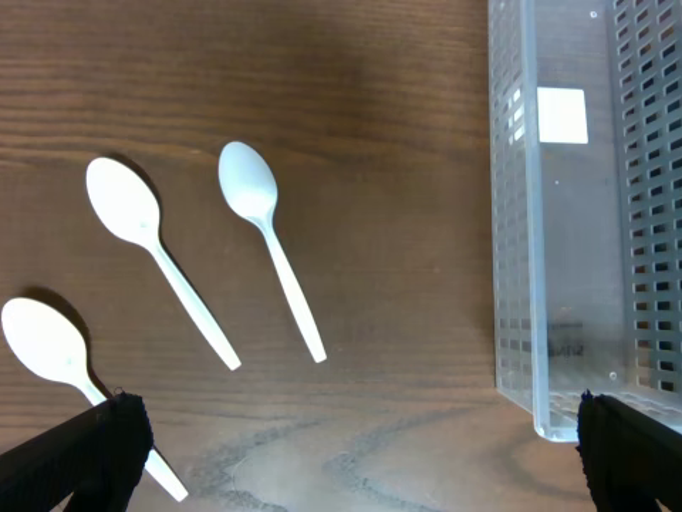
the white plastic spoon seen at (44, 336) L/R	left
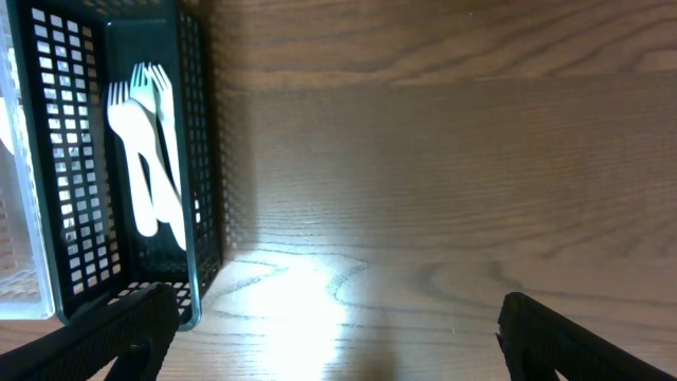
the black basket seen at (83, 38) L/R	left
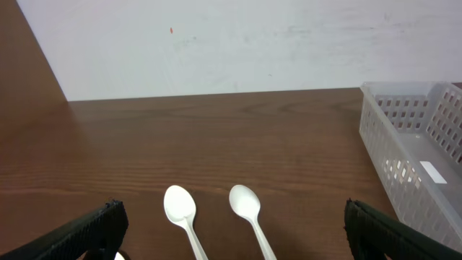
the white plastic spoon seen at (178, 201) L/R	left
